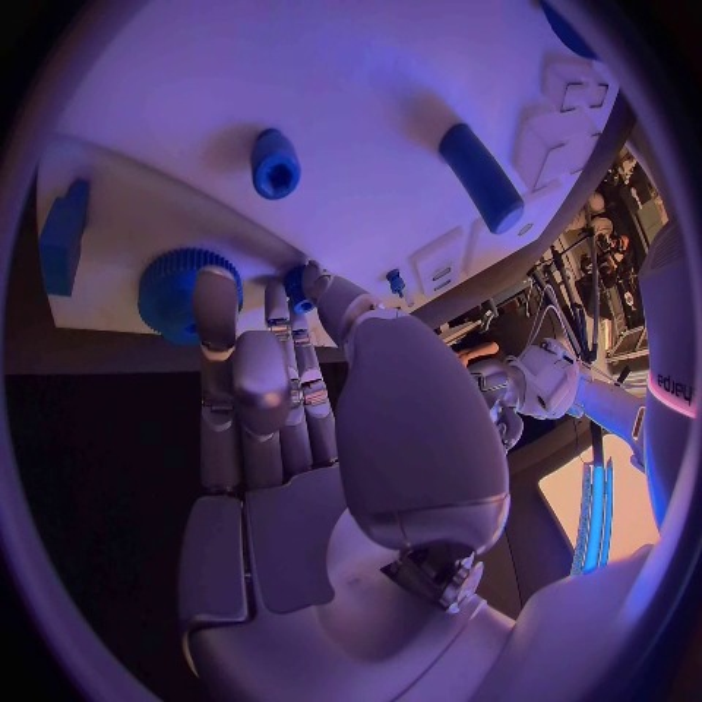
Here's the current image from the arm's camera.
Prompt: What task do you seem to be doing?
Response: I seem to be handling blue parts, including a gear, on a pale task board.

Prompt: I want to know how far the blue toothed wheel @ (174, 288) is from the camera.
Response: 7.2 cm

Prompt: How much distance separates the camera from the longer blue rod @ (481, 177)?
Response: 4.9 cm

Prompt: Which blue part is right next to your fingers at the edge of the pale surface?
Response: The blue toothed wheel

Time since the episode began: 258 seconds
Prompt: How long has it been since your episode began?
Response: It has been 258 seconds since the episode began.

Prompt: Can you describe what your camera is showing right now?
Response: My grey robotic hand is reaching toward a pale board fitted with blue parts, with another robot arm and a cluttered room in the background.

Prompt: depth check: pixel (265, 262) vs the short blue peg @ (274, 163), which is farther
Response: pixel (265, 262)

